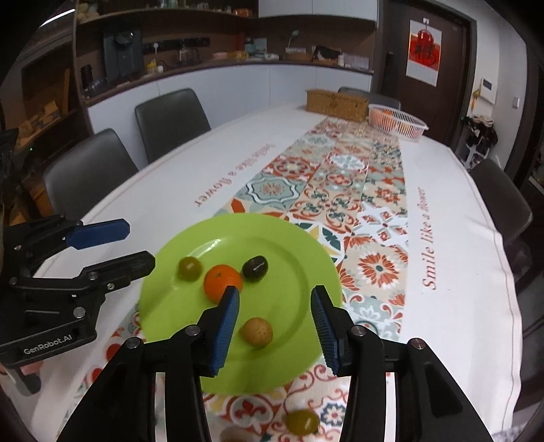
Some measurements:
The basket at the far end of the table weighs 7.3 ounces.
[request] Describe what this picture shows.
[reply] Black robotic grippers reach over a white dining table with a floral runner, where a round green plate holds several small fruit-like items, with chairs, a counter and a door in the background.
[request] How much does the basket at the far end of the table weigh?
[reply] The basket weighs 7.3 ounces.
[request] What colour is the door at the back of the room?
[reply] The door is dark brown.
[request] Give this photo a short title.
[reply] Robot grippers over a dining table
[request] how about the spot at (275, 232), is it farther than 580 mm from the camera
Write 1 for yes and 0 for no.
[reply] 0
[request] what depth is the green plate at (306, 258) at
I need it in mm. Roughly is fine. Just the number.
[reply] 237
